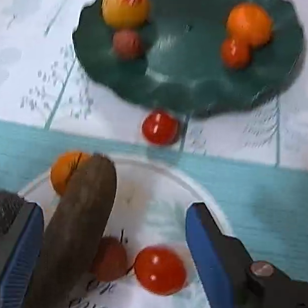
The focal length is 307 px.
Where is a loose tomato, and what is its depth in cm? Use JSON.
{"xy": [158, 129], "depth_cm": 23.5}
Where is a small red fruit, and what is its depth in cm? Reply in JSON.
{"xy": [235, 52], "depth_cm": 25.6}
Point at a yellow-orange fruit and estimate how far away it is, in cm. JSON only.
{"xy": [124, 2], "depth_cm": 29.5}
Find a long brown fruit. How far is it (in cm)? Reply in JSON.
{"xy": [77, 234], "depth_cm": 16.7}
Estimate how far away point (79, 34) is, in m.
0.32
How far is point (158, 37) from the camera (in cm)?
31.4
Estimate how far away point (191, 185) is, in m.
0.23
